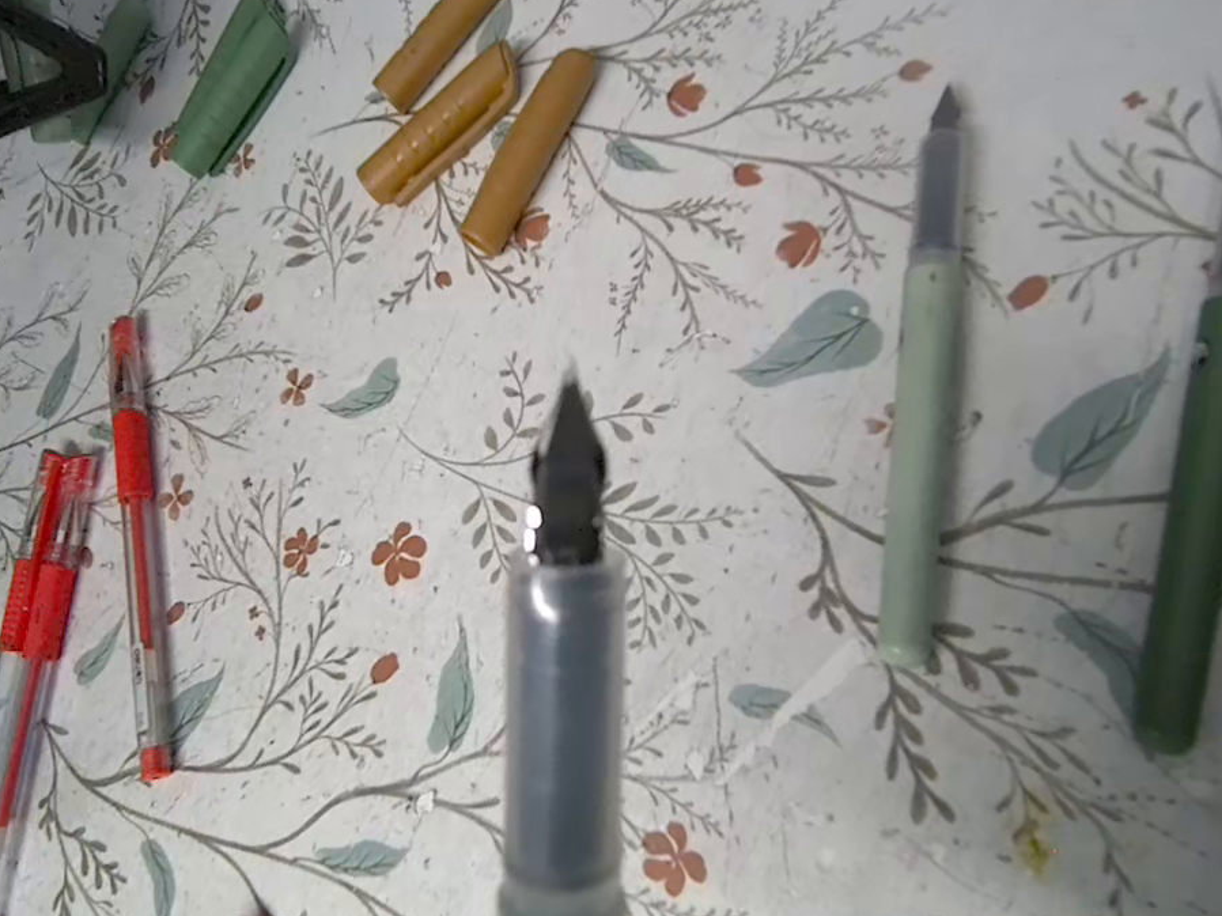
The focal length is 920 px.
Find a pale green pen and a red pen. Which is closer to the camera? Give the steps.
Pale green pen: at (935, 276), depth ≈ 19.6 cm
Red pen: at (129, 394), depth ≈ 31.0 cm
Comparison: 19.6 < 31.0
Answer: pale green pen
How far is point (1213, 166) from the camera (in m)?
0.189
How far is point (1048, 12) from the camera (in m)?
0.211
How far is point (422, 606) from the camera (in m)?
0.246
